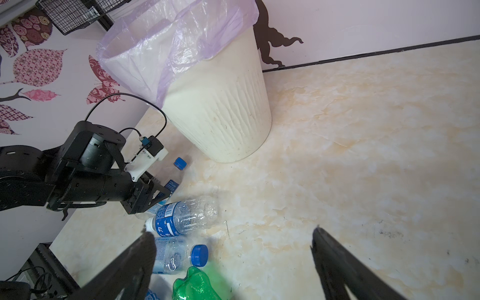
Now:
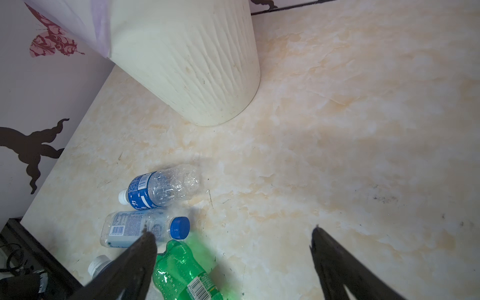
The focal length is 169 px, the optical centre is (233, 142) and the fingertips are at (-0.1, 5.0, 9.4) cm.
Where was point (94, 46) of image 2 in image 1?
[153, 104]
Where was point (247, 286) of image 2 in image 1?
out of view
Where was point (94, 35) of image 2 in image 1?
[155, 97]
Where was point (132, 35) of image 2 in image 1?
[178, 96]
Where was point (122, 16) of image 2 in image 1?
[175, 85]
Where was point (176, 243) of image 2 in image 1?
[196, 270]
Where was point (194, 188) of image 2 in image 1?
[213, 218]
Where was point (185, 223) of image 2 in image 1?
[205, 251]
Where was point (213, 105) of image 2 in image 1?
[232, 145]
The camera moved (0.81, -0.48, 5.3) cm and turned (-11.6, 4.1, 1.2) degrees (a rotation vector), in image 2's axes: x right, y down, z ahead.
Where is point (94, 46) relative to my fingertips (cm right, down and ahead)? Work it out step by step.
Same point in image 1: (153, 104)
Lens distortion: small
Corrected for the turn = (153, 104) rotated by (11.6, -4.1, -1.2) degrees = (130, 65)
Disparity in x = 130 - 94 = 36 px
Pixels from centre = 130 - 233 = -103 px
Depth = (focal length * move right - pixels from centre * move ahead) / disparity = (169 * 0.81 - (-103) * 5.3) / 36 = (136.89 - (-545.9)) / 36 = 682.79 / 36 = 19.0 cm
Right of the camera: about -15.6 cm
Down from the camera: about -10.1 cm
From the fingertips = (right, down, depth) - fingertips = (-15.6, -10.1, 19.0) - (-0.1, 5.0, 9.4) = (-15.5, -15.1, 9.6) cm
Between the fingers? no
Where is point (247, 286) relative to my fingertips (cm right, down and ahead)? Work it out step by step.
Same point in image 1: out of view, so can't triangulate
Depth by eye: about 24.2 cm
Right of the camera: about 2.0 cm
Down from the camera: about 19.4 cm
From the fingertips = (right, down, depth) - fingertips = (2.0, 19.4, 24.2) - (-0.1, 5.0, 9.4) = (2.1, 14.4, 14.8) cm
Between the fingers? no
